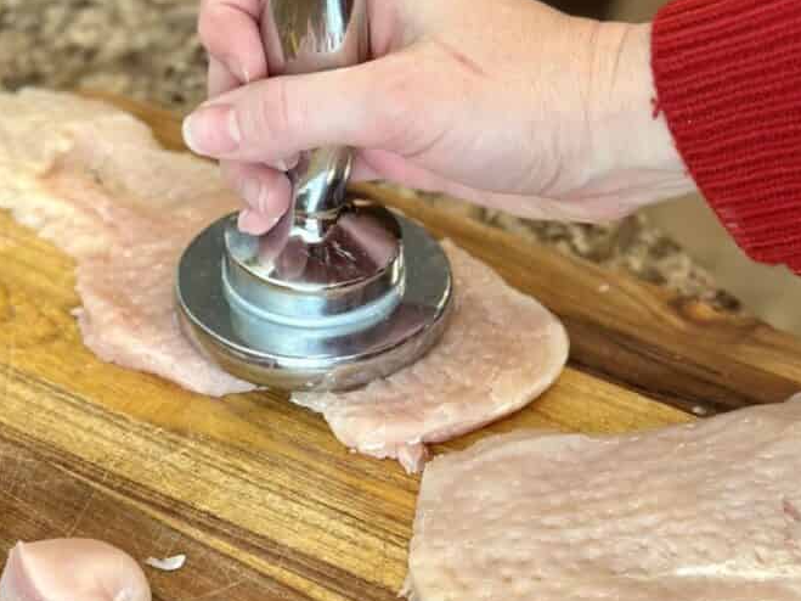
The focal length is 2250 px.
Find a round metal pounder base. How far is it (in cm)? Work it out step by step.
Pixel: (310, 329)
Edges: (180, 316), (444, 316)
Apparent span = 444 - 180 = 264 px
Real span: about 7.5 cm
Depth = focal length * real span / apparent span = 2250 * 7.5 / 264 = 63.9 cm
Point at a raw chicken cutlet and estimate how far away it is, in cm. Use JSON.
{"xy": [150, 232], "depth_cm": 68.6}
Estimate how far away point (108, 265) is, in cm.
67.6
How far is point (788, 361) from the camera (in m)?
0.649
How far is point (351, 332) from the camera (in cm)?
63.7
